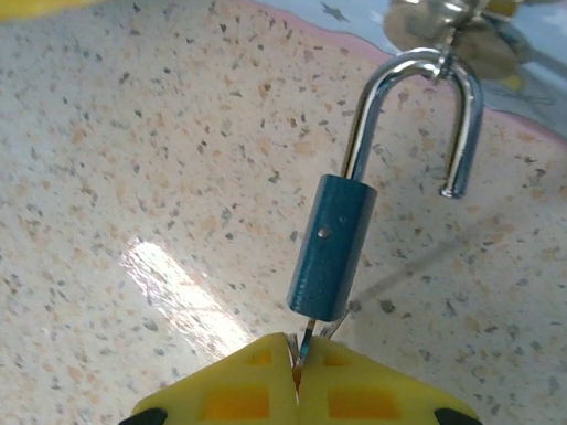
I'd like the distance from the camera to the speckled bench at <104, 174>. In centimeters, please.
13.7 cm
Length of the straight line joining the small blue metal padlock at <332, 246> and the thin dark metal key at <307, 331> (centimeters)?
2.4 cm
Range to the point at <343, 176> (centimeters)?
7.5 cm
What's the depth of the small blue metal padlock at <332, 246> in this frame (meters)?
0.072 m
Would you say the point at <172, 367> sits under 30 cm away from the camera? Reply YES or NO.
YES
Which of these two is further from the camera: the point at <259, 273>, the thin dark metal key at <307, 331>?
The point at <259, 273>
